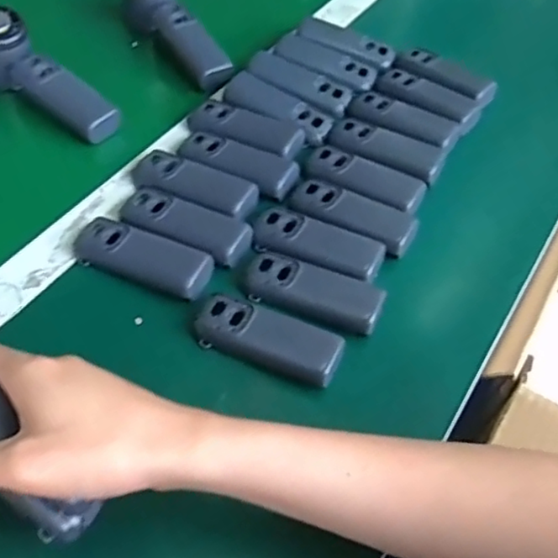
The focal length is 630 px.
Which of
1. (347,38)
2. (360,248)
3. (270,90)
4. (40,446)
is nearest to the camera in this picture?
(40,446)

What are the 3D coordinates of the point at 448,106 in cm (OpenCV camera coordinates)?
(16.1, -16.3, 61.7)

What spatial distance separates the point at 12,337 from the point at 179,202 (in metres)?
0.164

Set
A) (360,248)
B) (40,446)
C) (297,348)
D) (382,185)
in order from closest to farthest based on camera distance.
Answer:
(40,446) < (297,348) < (360,248) < (382,185)

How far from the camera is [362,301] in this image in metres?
0.461

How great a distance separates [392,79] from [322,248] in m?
0.244

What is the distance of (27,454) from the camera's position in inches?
10.97

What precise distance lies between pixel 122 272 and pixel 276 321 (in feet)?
0.407

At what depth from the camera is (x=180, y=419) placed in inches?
11.89

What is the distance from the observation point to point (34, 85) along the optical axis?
22.51 inches

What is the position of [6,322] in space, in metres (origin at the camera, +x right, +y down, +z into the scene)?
(-0.194, 0.031, 0.439)

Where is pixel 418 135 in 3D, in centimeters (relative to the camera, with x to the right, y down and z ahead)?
(12.7, -12.9, 58.8)

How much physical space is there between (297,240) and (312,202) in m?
0.046

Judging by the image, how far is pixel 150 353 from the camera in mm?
437

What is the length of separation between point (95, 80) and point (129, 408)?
34.53 inches

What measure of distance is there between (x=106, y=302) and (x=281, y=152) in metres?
0.209

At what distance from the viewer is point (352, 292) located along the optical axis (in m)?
0.465

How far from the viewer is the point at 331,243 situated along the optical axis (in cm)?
49.7

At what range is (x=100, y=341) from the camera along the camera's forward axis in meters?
0.441

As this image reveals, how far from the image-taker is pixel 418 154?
0.571 metres

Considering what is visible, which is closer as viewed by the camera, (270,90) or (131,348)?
(131,348)

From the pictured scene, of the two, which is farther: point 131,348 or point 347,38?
point 347,38

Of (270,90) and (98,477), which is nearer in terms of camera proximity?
(98,477)
